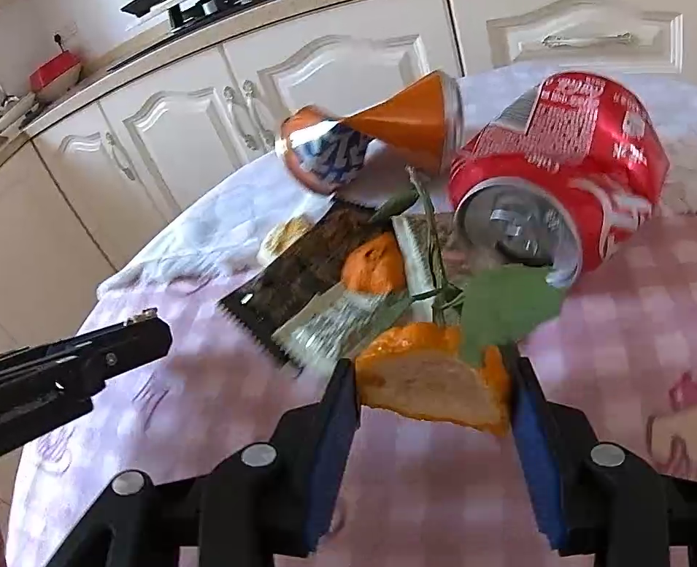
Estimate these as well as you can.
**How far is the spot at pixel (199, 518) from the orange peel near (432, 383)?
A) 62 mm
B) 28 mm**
A

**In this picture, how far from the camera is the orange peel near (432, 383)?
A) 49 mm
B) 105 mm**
B

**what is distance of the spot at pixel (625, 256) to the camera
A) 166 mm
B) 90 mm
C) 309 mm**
A

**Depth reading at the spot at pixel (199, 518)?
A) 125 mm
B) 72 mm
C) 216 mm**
B

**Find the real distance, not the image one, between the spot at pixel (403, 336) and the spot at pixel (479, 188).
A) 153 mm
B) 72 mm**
B

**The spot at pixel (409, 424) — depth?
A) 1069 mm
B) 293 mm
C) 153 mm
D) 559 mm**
C

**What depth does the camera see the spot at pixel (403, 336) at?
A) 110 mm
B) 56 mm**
A

